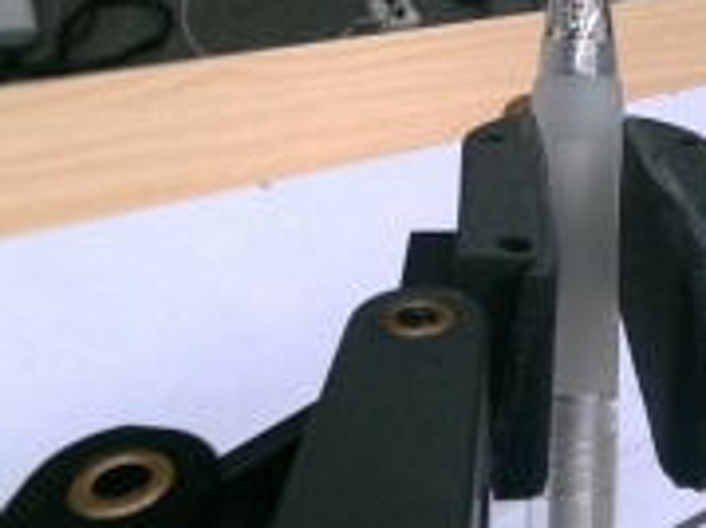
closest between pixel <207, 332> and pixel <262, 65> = pixel <207, 332>
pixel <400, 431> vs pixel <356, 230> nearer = pixel <400, 431>
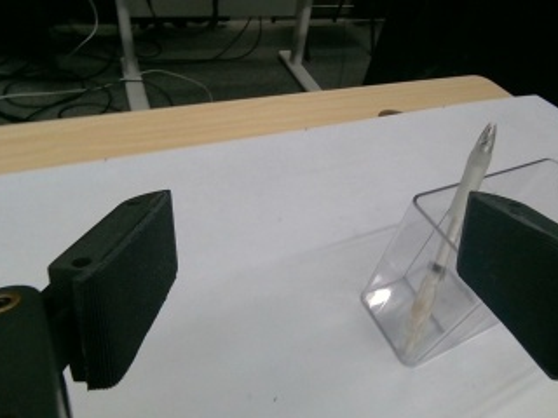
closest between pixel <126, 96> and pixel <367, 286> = pixel <367, 286>
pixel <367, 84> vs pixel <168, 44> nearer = pixel <367, 84>
